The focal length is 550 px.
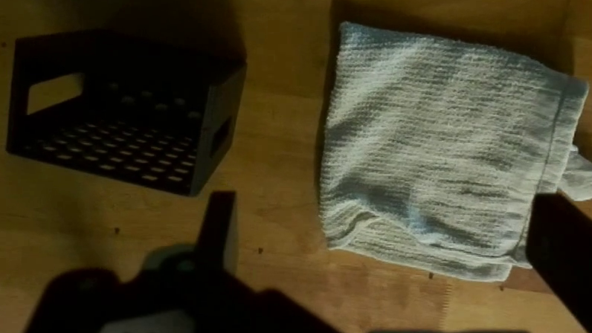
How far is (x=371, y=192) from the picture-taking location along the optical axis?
1.579 ft

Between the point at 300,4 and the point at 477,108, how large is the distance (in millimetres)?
170

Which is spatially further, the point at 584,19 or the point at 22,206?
the point at 22,206

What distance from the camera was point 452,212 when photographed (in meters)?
0.49

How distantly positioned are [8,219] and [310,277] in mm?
299

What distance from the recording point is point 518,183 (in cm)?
46.7

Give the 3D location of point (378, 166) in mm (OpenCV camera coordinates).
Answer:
(71, 0, 479)

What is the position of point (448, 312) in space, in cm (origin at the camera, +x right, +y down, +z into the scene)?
(14.4, 13.8, 52.8)

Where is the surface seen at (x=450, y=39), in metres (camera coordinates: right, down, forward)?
(0.126, -0.105, 0.445)

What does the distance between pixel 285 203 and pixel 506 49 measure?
232 millimetres

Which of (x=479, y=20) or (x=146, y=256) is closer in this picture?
(x=479, y=20)

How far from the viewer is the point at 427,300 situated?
1.726ft

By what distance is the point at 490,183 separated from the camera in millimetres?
474

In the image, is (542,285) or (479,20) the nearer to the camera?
(479,20)

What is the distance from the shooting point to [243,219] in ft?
1.69

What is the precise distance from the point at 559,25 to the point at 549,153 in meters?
0.10

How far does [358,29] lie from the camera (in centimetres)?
43.5

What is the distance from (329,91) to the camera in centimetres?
47.3

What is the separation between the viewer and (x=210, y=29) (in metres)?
0.46

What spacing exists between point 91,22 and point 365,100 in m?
0.25

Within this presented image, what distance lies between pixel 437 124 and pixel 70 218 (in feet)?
1.16
